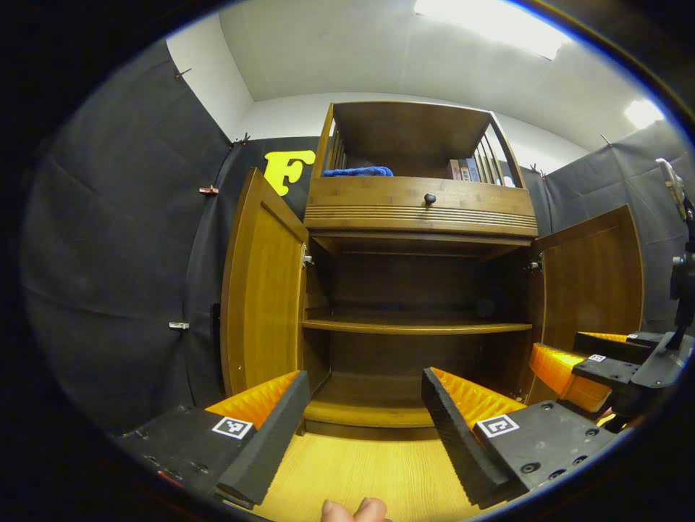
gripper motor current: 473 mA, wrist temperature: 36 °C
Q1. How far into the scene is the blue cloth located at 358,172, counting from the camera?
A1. 0.575 m

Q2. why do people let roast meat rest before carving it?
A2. resting helps the meat hold on to its juices when it's cut.

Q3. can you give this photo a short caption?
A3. open wooden cabinet with empty shelves

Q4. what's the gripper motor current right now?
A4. 473 mA

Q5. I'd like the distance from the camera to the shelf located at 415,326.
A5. 0.480 m

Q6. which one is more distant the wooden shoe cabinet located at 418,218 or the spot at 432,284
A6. the spot at 432,284

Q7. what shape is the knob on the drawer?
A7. round

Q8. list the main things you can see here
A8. cabinet, books, blue cloth, yellow letter, gripper jaws, fingertips

